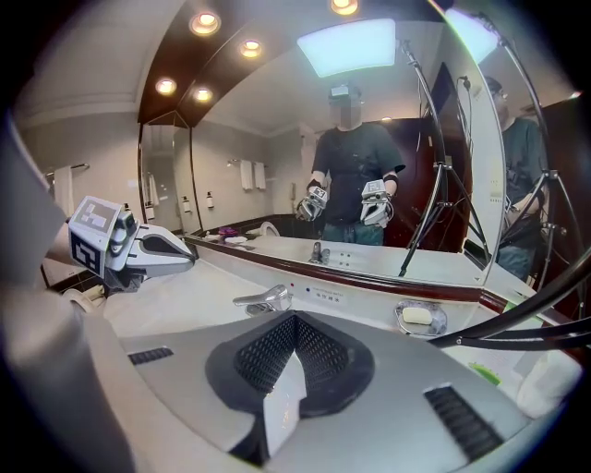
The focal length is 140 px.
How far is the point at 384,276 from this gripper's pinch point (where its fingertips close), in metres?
0.246

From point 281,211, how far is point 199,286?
1.707 metres

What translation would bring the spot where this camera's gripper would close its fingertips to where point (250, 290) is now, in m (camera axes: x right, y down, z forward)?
(-0.157, 0.131, 0.357)

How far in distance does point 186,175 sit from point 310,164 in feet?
5.171

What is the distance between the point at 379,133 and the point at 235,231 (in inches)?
59.56

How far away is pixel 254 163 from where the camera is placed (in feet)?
5.345

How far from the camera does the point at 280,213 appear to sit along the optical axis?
209.7 cm

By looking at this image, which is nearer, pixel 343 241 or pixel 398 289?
pixel 398 289

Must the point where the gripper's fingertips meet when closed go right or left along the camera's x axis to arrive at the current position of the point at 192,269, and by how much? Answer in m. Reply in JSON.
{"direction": "left", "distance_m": 0.564}

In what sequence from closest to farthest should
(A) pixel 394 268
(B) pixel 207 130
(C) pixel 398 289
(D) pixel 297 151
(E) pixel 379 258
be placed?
(C) pixel 398 289, (A) pixel 394 268, (E) pixel 379 258, (B) pixel 207 130, (D) pixel 297 151

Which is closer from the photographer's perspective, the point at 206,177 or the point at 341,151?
the point at 341,151

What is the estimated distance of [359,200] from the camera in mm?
769

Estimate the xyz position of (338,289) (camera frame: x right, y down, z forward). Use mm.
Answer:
(101, 124, 320)

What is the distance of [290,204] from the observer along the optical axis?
1.973m

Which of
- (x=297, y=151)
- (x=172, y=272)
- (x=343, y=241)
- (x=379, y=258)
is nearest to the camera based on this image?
(x=172, y=272)

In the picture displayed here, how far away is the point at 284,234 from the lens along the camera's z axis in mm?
2156

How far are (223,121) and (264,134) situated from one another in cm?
64.1

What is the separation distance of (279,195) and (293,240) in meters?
1.166

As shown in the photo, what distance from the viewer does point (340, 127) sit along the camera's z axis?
68.3 cm

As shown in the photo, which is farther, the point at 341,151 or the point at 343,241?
the point at 343,241

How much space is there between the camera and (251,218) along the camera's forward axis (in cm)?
180.5

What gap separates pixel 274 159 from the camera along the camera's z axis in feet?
6.111

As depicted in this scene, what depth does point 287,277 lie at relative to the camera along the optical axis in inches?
15.66

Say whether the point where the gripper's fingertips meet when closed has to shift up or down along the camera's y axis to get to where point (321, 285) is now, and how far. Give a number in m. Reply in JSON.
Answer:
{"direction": "down", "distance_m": 0.068}

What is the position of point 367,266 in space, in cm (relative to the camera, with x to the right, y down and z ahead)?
(31.9, 12.5, 58.0)

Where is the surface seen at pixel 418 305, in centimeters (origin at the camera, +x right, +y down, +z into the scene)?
(24.3, 13.3, 20.9)

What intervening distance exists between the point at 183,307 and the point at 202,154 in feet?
4.837
